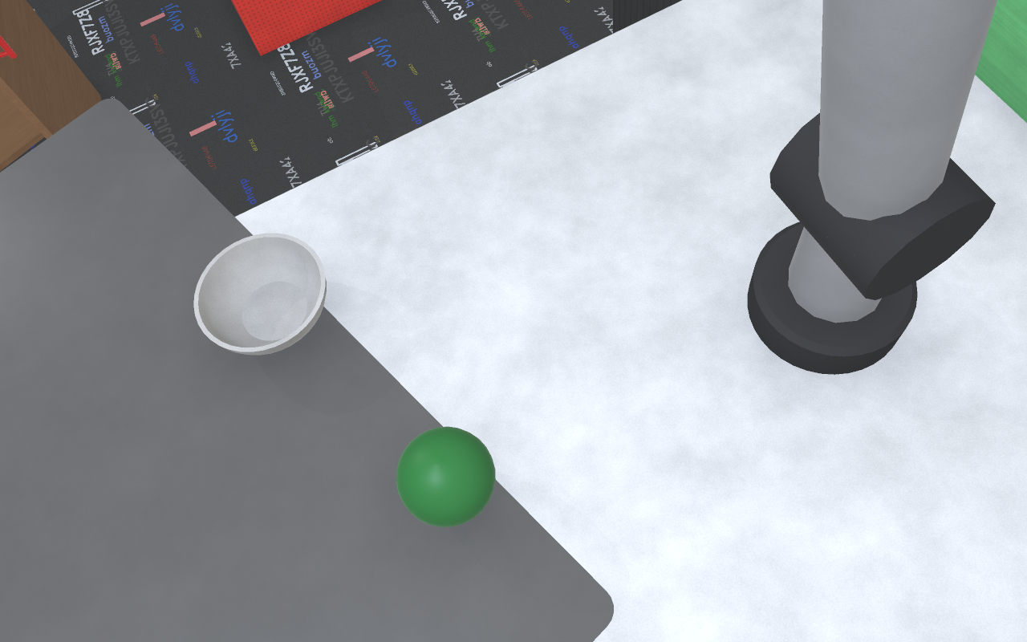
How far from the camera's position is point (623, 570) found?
0.494 meters

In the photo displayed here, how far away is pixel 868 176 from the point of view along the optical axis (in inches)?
14.68

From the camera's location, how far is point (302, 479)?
538 millimetres

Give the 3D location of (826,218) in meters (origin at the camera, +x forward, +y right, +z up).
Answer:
(0.428, 0.154, 0.050)

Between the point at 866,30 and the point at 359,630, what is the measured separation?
1.304 ft

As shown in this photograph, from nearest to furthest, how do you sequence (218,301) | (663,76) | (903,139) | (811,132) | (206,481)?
(903,139) → (811,132) → (206,481) → (218,301) → (663,76)

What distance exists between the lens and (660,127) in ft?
2.062

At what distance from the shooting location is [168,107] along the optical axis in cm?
194.5

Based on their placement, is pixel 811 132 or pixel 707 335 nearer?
pixel 811 132

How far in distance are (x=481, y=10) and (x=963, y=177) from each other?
5.643ft

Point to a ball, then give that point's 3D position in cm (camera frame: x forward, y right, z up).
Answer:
(445,477), at (47.2, -3.7, -8.4)

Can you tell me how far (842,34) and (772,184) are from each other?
16.6 cm

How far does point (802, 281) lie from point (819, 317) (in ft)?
0.092

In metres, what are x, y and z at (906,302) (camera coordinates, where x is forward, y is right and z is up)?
(0.511, 0.230, 0.011)

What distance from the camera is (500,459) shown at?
53.1 centimetres

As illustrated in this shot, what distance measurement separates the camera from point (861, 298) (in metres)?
0.483

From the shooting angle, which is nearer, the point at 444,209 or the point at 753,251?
the point at 753,251

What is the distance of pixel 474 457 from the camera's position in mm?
482
